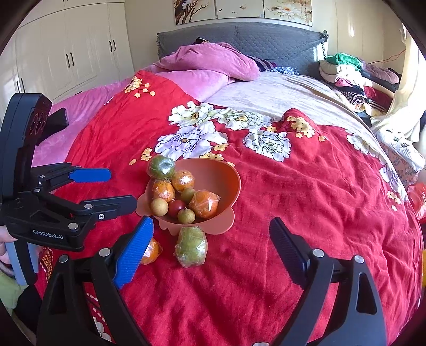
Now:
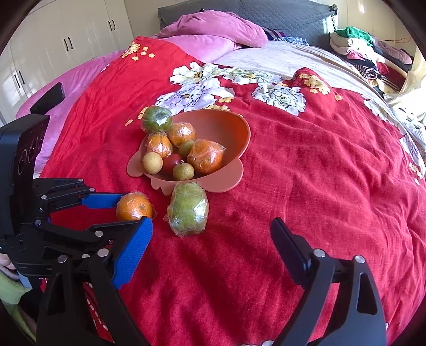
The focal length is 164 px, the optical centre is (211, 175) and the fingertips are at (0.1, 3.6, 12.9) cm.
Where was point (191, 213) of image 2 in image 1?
[195, 251]
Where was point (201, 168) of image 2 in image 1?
[201, 214]
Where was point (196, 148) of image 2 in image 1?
[197, 198]
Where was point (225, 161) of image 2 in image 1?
[220, 209]
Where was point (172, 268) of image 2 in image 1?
[181, 292]
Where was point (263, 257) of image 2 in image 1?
[249, 282]
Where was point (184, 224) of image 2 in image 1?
[189, 259]
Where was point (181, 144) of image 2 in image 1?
[183, 191]
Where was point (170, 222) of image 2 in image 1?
[178, 257]
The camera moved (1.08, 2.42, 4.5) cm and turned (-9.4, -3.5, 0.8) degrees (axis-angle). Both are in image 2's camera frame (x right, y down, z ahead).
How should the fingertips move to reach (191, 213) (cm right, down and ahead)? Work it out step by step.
Match in image 1: (195, 251)
Lens distortion: too large to triangulate
Estimated depth: about 13.6 cm
Right of the camera = (x - centre x) * depth / focal length = (191 - 211) * 13.6 / 164 = -1.7 cm
Down from the camera = (y - centre y) * depth / focal length = (213 - 175) * 13.6 / 164 = 3.2 cm
Offset = (right, down, depth) - fingertips = (-1.7, 3.2, 13.6) - (0.1, 3.6, 12.9) = (-1.8, -0.4, 0.7) cm
Between the fingers? maybe
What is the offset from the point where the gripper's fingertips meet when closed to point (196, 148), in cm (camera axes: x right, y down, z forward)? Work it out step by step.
Match in image 1: (197, 198)
Lens distortion: small
Without the rotation = (197, 198) rotated by (9.4, 3.5, -0.8) degrees = (207, 171)
Shift in y = 171 - 148 = 23 px
Pixels from centre = 171 - 175 = -4 px
Depth = (focal length * move down - pixels from centre * move ahead) / shift = (164 * 2.42 - (-4) * 4.5) / 23 = (396.88 - (-18)) / 23 = 414.88 / 23 = 18.0 cm
Right of the camera = (x - centre x) * depth / focal length = (196 - 211) * 18.0 / 164 = -1.6 cm
Down from the camera = (y - centre y) * depth / focal length = (148 - 175) * 18.0 / 164 = -3.0 cm
Offset = (right, down, depth) - fingertips = (-1.6, -3.0, 18.0) - (0.1, 3.6, 12.9) = (-1.7, -6.6, 5.1) cm
Between the fingers? no
